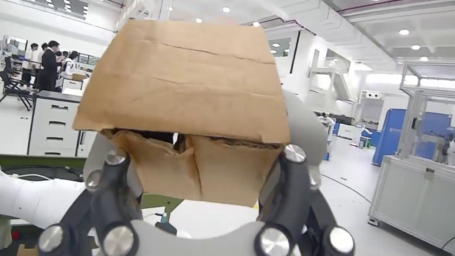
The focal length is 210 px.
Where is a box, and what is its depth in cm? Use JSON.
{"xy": [206, 82], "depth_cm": 8.7}
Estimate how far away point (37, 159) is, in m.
0.88
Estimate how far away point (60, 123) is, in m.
1.74
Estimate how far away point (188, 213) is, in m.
1.79
